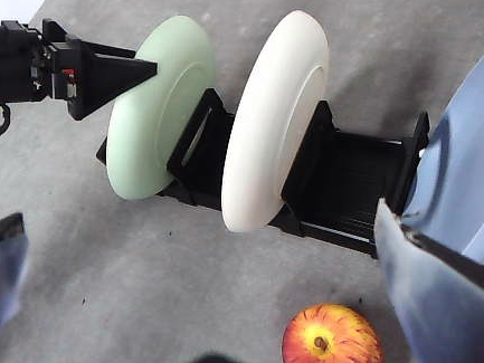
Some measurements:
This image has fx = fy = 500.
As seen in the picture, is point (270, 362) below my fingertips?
Yes.

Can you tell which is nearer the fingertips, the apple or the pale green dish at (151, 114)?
The apple.

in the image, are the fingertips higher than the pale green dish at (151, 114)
No.

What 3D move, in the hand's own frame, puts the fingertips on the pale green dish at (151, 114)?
4.9 cm left, 7.8 cm down and 31.0 cm forward.

